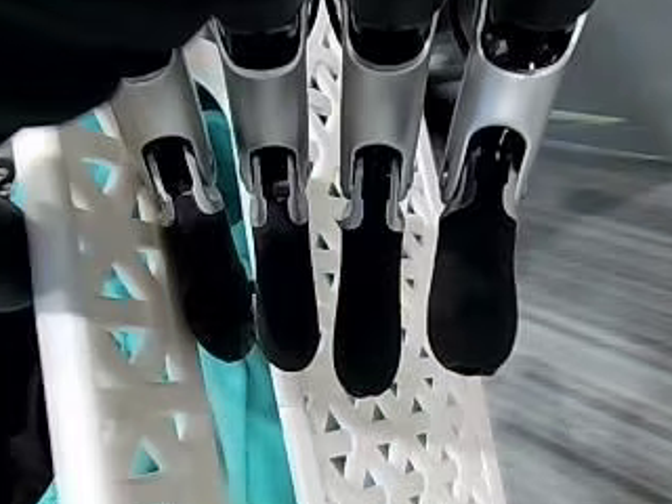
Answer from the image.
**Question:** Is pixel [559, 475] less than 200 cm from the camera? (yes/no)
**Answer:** yes

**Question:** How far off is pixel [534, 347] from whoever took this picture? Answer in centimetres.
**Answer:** 84.5 cm

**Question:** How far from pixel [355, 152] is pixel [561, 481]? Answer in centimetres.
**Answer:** 78.3 cm

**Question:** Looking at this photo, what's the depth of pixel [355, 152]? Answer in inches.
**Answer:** 4.4 in

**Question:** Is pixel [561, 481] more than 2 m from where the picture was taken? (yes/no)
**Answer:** no

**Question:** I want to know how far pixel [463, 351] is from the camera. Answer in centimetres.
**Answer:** 10.8 cm

